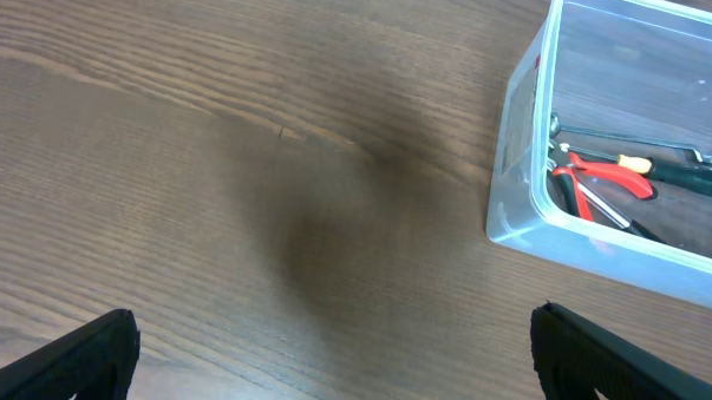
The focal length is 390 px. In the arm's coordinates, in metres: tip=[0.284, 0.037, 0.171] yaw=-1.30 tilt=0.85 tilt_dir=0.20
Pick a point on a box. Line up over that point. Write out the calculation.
Box: pixel (618, 70)
Where the gripper would land: (320, 336)
Error right in the image ≈ 0.236 m
Error up in the image ≈ 0.206 m
Image right, in the arm's axes = (cos(yaw), sin(yaw)) = (cos(-1.30), sin(-1.30)) = (0.267, -0.964)
Image up, in the arm's axes = (-sin(yaw), cos(yaw)) = (0.964, 0.267)
Move = error right × image right + error up × image up = 0.236 × (0.267, -0.964) + 0.206 × (0.964, 0.267) = (0.262, -0.173) m
Goal = tip + move = (0.284, 0.037) + (0.262, -0.173) = (0.546, -0.136) m
Distance to move = √(0.262² + (-0.173)²) = 0.314 m
Already lined up (within 0.02 m)? 0.314 ≥ 0.02, so no
